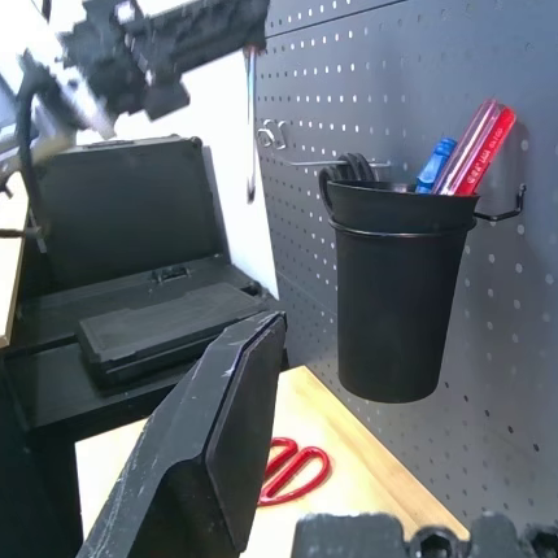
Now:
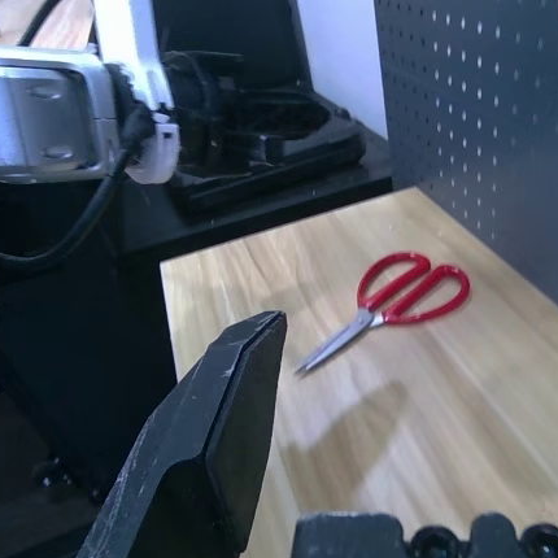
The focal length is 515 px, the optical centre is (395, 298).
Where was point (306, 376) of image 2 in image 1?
hidden
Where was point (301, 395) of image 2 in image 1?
out of view
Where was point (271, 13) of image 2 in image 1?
[193, 203]
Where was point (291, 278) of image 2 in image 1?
hidden
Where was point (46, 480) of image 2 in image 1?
out of view
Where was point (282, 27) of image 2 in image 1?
[202, 214]
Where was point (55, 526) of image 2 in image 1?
out of view
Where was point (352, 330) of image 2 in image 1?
hidden
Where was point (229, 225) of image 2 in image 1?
[142, 395]
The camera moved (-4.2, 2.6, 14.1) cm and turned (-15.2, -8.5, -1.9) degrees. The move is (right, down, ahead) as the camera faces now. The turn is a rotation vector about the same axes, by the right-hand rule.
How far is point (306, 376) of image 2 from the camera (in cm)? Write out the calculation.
Match in image 1: hidden, so can't triangulate
Depth by eye ≈ 36.4 cm
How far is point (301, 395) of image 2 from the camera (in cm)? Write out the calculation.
Match in image 1: out of view, so can't triangulate
Depth by eye ≈ 35.0 cm
